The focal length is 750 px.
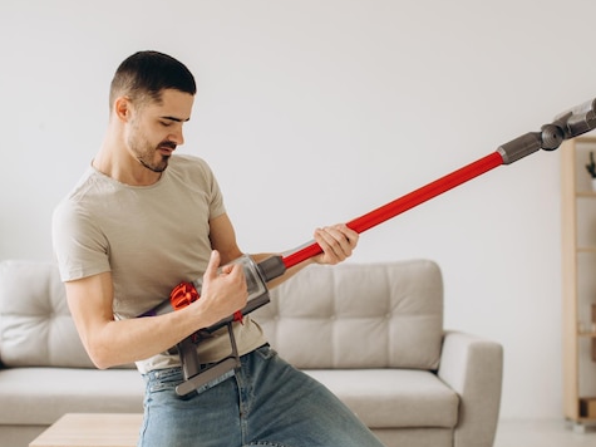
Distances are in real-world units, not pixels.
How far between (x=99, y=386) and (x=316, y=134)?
75.1 inches

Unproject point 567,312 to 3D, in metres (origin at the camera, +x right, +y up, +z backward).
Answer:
(1.49, -0.49, -4.13)

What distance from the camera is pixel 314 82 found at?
14.0 ft

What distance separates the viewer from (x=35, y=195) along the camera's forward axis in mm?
4188

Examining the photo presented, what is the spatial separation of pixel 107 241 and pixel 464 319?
3.09 meters

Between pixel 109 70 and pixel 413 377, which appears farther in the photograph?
pixel 109 70

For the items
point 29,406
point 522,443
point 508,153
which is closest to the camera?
point 508,153

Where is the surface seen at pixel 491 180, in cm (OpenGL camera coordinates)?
(111, 25, -431)

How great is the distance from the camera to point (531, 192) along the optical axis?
4.30 metres

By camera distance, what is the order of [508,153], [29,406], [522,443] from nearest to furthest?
[508,153]
[29,406]
[522,443]

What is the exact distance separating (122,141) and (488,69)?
3.16 meters

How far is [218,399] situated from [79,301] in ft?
1.14

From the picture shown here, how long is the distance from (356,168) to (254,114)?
65 centimetres

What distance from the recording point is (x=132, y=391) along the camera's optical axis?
2965 mm

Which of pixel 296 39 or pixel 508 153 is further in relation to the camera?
pixel 296 39

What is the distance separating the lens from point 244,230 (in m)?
4.18

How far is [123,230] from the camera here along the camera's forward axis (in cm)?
156

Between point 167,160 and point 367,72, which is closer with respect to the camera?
point 167,160

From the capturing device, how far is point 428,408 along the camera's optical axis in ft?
9.52

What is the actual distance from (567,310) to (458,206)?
2.71 feet

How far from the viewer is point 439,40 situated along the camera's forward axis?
429cm

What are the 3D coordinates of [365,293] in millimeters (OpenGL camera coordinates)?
(310, -319, -3451)

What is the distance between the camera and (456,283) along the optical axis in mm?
4279
